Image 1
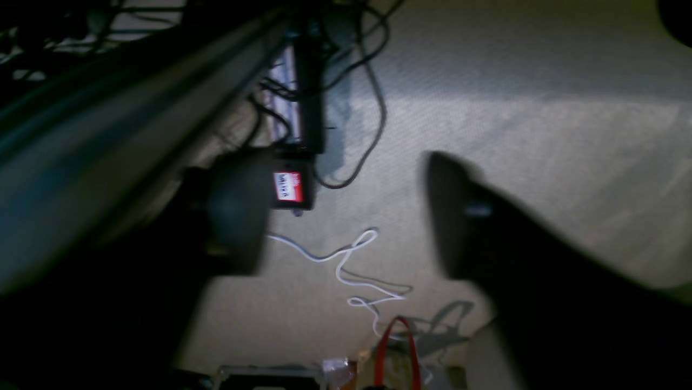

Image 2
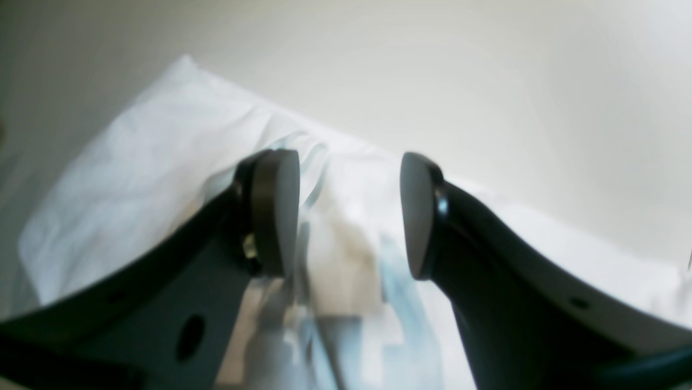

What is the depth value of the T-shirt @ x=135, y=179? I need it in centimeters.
26.5 centimeters from the camera.
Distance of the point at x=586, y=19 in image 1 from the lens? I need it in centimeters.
The depth is 18.9 centimeters.
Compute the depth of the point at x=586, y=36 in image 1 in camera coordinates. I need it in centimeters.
Close to 19.5 centimeters.
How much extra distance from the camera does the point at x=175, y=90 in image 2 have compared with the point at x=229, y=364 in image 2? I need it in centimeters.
Close to 8.0 centimeters.
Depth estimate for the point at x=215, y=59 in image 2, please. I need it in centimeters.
It's about 29.2 centimeters away.
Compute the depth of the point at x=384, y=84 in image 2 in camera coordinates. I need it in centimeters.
25.2 centimeters.
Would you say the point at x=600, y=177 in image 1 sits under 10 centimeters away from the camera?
no
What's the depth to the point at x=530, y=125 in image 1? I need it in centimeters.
23.2 centimeters, roughly.
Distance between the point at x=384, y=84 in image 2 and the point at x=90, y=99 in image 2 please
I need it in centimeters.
I'd say 30.2 centimeters.
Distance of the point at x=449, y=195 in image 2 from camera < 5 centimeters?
no
